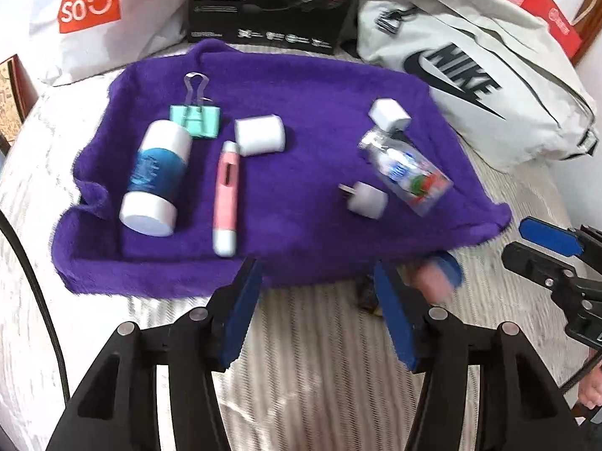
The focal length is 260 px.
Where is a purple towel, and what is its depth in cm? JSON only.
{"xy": [295, 222], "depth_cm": 18.3}
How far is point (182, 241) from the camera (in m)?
0.15
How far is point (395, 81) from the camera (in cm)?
27.3
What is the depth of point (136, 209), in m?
0.12
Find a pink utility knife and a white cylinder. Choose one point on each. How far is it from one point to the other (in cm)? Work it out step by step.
Pink utility knife: pixel (229, 161), depth ≈ 17.6 cm
White cylinder: pixel (257, 134), depth ≈ 18.3 cm
Gap in the image plane ≈ 2.8 cm
Depth gap = 18.3 - 17.6 = 0.7 cm
Straight-line distance = sqrt(gap in the image plane^2 + depth gap^2) = sqrt(2.8^2 + 0.7^2) = 2.9 cm
